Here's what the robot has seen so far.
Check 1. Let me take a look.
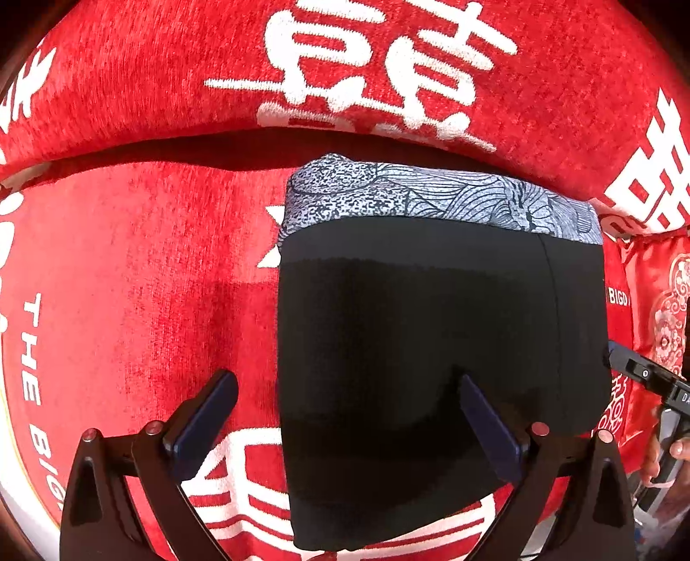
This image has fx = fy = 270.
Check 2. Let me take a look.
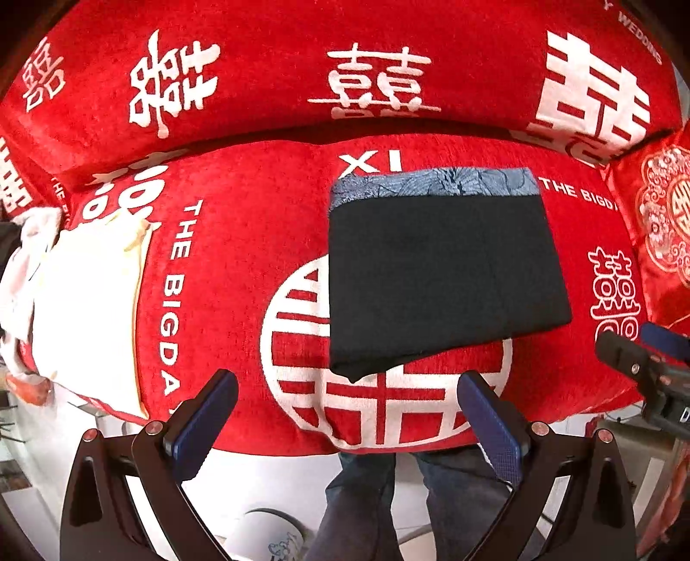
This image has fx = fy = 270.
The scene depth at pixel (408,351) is 24 centimeters.
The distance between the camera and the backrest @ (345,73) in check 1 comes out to 12 centimeters.
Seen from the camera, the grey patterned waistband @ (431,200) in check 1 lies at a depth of 13 centimeters.
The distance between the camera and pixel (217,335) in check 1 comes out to 19 centimeters.
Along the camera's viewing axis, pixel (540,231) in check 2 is 24 centimeters out.
